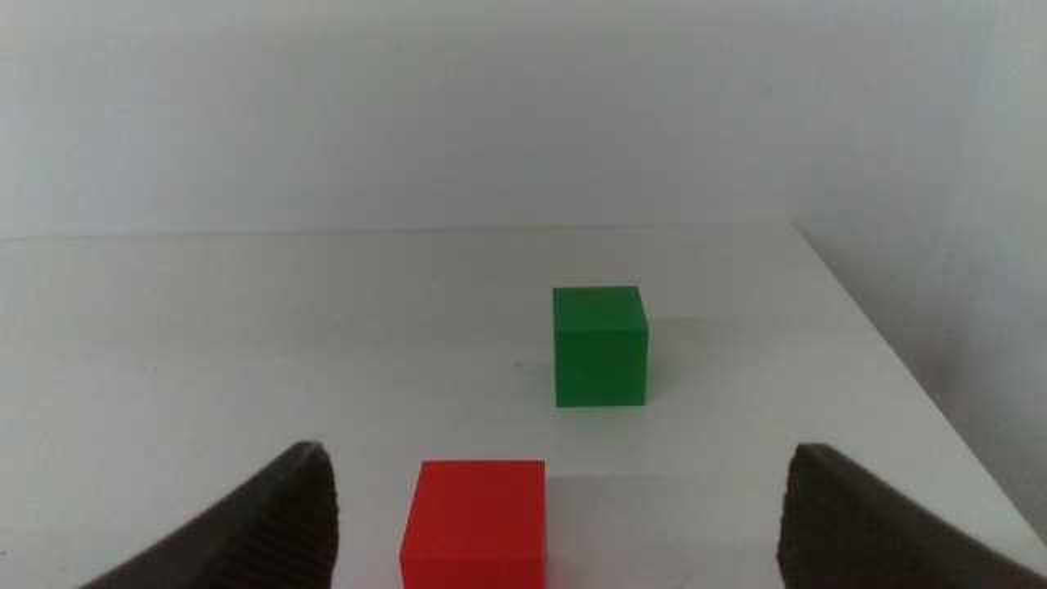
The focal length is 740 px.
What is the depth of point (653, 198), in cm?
65.1
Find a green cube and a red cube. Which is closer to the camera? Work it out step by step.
Green cube: pixel (601, 346), depth ≈ 39.6 cm
Red cube: pixel (476, 522), depth ≈ 26.8 cm
Depths: 26.8 < 39.6
Answer: red cube
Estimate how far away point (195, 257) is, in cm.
64.7
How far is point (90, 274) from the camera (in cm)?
62.3
